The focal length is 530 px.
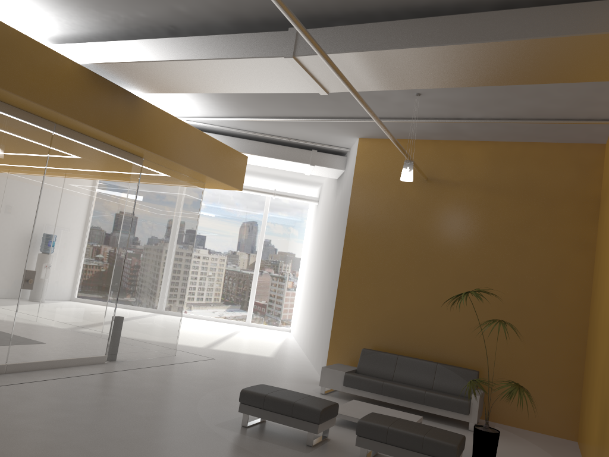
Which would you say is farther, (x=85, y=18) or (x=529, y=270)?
(x=529, y=270)

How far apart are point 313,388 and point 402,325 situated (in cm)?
185

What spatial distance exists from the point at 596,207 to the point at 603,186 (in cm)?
38

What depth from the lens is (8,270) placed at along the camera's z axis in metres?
6.59

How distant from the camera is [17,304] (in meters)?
6.75

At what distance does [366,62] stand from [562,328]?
17.3 feet

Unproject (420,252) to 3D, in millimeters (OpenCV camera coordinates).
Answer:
(1986, 414, 9057)

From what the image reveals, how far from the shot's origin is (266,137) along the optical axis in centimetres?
1078

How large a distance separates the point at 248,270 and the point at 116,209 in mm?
9530

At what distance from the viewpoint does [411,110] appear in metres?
8.00

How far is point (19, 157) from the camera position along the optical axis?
659cm

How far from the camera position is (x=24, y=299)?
6836 millimetres

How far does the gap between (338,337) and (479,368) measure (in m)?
2.42

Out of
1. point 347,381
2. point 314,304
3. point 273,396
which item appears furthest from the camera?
point 314,304

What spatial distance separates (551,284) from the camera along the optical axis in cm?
816

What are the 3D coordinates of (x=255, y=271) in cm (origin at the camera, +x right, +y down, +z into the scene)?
(-162, 142, 1743)

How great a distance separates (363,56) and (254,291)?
1282 cm

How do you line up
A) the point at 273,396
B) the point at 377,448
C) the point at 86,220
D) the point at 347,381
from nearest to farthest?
the point at 377,448 < the point at 273,396 < the point at 86,220 < the point at 347,381

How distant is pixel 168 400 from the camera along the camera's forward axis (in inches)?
260

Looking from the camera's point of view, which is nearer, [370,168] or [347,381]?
[347,381]

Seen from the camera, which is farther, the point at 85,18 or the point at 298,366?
the point at 298,366

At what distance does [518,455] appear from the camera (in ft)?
21.3

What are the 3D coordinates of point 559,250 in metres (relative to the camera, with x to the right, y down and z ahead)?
(3.96, 0.34, 8.19)
